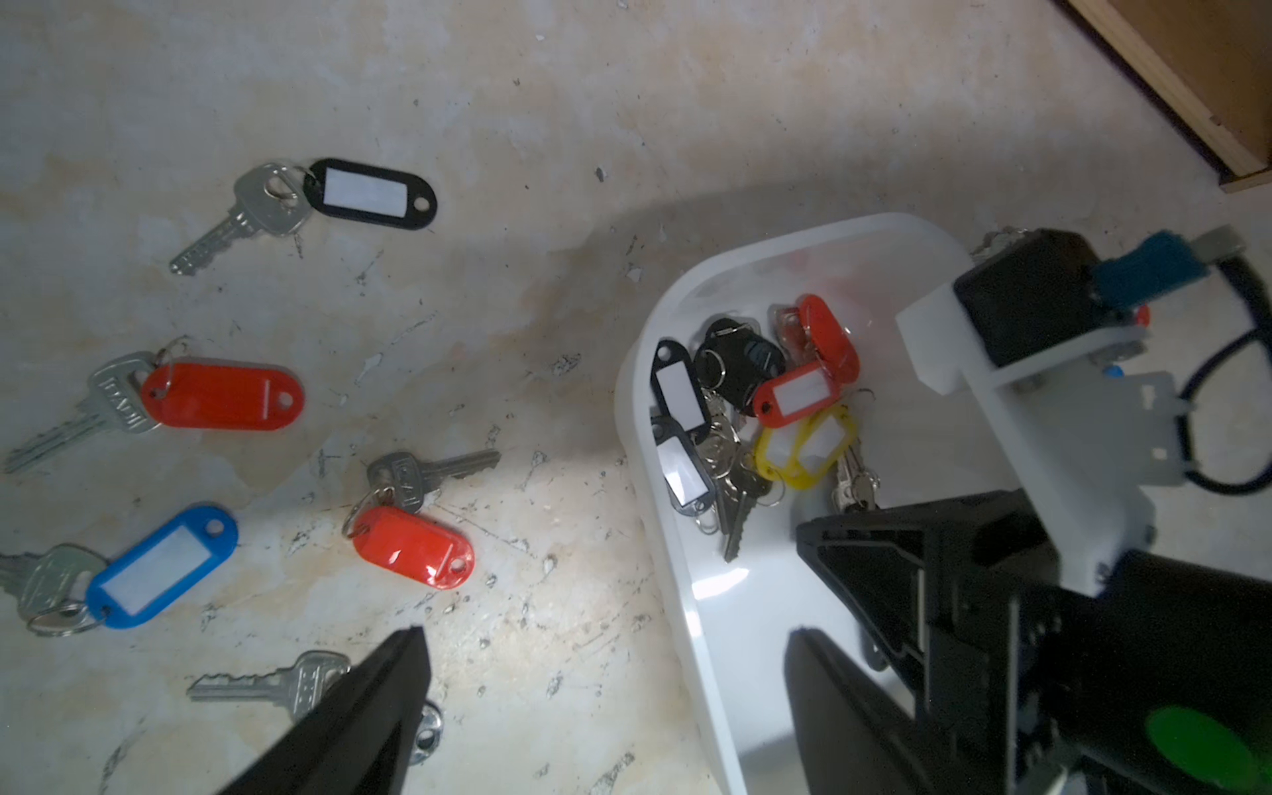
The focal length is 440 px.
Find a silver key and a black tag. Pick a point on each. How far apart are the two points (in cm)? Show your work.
Silver key: at (262, 211), depth ≈ 17.2 cm
Black tag: at (421, 200), depth ≈ 18.7 cm
Gap across the image ≈ 5.6 cm
Depth gap = 18.7 - 17.2 = 1.5 cm
Distance = √(gap across the image² + depth gap²) = √(5.6² + 1.5²) = 5.8 cm
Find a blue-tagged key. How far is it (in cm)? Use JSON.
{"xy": [192, 544], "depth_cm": 16.2}
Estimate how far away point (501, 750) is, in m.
0.189
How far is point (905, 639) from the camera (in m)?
0.157
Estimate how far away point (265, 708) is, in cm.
16.7
